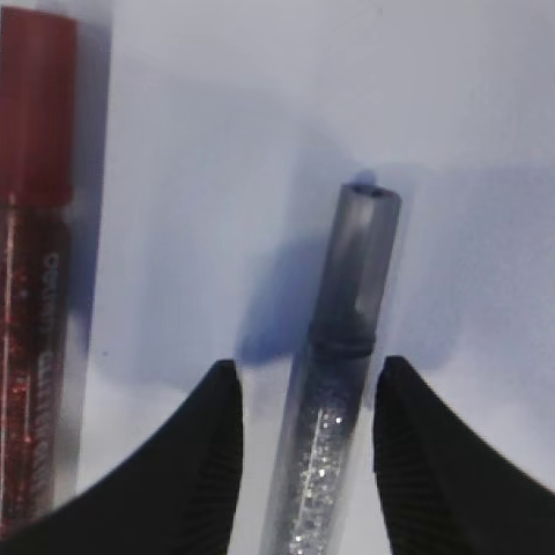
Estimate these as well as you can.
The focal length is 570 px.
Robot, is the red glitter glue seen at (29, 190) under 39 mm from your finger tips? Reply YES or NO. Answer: NO
